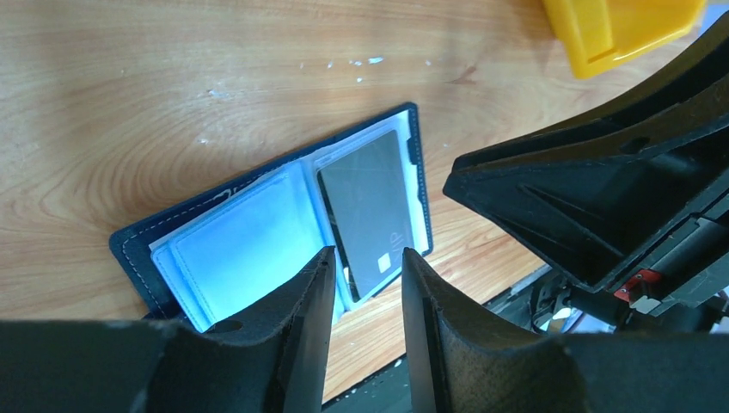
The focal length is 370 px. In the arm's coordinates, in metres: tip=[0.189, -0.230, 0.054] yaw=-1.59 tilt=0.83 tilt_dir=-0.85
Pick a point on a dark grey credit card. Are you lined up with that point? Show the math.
Dark grey credit card: pixel (363, 178)
Where the gripper would land if it went straight down: (316, 223)
Error right in the picture ≈ 0.029 m
Error up in the picture ≈ 0.018 m
Picture right, in the arm's axes = (cos(yaw), sin(yaw)) = (cos(-1.59), sin(-1.59)) = (-0.019, -1.000)
Picture up, in the arm's axes = (-sin(yaw), cos(yaw)) = (1.000, -0.019)
Move = error right * picture right + error up * picture up = 0.029 * (-0.019, -1.000) + 0.018 * (1.000, -0.019) = (0.017, -0.029) m
Goal = tip + move = (0.189, -0.230) + (0.017, -0.029) = (0.206, -0.259) m
Length of the move = sqrt(0.017^2 + (-0.029)^2) = 0.034 m
Lined up (within 0.02 m)? 0.034 >= 0.02, so no
